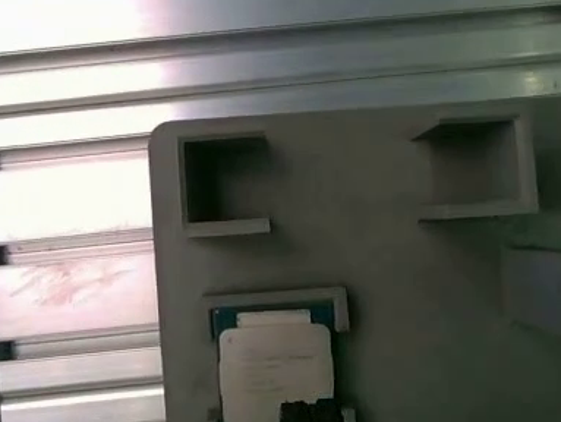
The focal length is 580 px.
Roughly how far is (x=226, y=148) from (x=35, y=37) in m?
0.097

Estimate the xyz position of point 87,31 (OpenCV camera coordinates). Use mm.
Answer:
(-82, -76, 242)

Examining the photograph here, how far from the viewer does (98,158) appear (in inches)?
9.54

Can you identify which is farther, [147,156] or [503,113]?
[147,156]

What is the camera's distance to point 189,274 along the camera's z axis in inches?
9.32

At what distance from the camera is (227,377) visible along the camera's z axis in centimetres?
22.0

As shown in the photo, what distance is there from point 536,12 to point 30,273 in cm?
24.3

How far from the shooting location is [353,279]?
0.238 m

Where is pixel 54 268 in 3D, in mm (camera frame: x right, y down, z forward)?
(-94, 24, 241)

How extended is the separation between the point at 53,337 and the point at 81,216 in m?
0.052

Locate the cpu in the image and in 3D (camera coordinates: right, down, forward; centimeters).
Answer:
(273, 377), at (-0.3, 6.3, 22.1)

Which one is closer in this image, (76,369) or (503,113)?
(503,113)

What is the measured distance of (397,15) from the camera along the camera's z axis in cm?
24.6

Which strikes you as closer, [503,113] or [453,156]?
[503,113]

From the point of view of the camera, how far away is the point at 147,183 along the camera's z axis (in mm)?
242

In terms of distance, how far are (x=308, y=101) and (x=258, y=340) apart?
0.100m

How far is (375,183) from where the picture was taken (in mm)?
239

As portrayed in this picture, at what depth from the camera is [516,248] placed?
0.771ft
